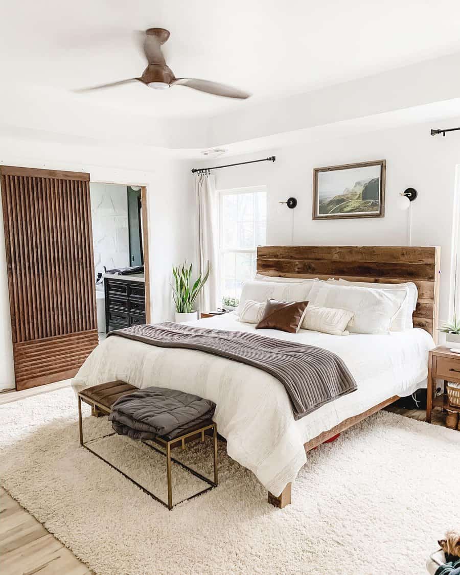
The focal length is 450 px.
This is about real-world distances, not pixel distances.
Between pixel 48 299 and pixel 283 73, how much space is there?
9.99 feet

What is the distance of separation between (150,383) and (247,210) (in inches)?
118

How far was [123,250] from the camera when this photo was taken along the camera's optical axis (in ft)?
23.2

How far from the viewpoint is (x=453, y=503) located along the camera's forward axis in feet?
7.98

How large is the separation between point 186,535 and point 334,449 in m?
1.25

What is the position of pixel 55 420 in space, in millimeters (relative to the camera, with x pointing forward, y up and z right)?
(3547, -1043, -1365)

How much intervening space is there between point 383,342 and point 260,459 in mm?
1477

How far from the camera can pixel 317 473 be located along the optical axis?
9.01 feet

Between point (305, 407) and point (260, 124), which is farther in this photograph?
point (260, 124)

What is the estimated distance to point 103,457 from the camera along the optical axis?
9.67ft

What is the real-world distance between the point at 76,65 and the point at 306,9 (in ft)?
5.44

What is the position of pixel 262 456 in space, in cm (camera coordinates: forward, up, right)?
(237, -88, 17)

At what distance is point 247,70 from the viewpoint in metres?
3.34

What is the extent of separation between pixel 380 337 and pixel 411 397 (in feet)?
2.52

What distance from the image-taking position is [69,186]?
15.1 ft

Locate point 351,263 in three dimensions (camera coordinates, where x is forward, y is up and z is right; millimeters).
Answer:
(4258, 225, 1144)

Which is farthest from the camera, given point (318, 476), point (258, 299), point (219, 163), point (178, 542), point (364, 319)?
point (219, 163)

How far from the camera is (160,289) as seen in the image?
5.59 metres

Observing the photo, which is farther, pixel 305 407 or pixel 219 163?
pixel 219 163

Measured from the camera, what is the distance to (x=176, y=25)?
2.62 meters

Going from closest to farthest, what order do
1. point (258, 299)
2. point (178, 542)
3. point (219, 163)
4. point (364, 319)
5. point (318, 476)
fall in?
point (178, 542), point (318, 476), point (364, 319), point (258, 299), point (219, 163)

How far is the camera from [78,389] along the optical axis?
12.0ft

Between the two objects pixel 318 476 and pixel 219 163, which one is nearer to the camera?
pixel 318 476
